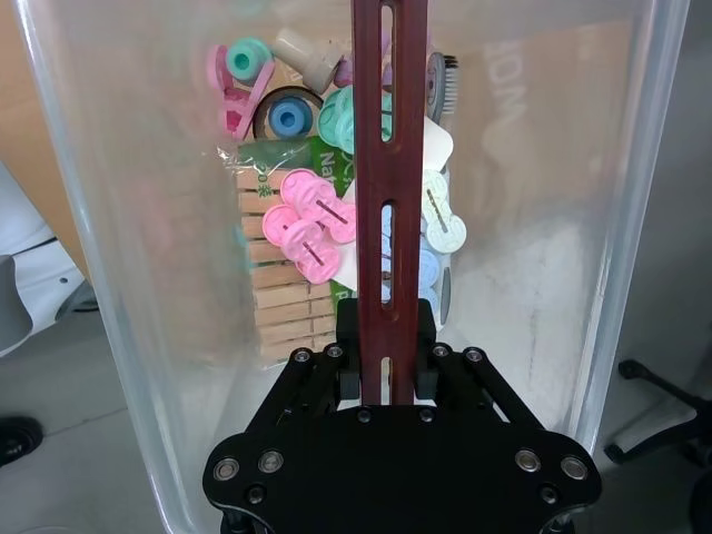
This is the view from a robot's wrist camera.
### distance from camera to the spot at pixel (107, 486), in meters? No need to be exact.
Around 1.20 meters.

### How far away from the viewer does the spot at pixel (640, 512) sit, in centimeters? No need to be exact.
Around 167 centimeters.

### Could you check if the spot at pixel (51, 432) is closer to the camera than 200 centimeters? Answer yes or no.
Yes.

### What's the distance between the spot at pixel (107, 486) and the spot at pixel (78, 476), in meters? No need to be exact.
Around 0.08 meters.

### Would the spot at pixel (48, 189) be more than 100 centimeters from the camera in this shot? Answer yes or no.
No.

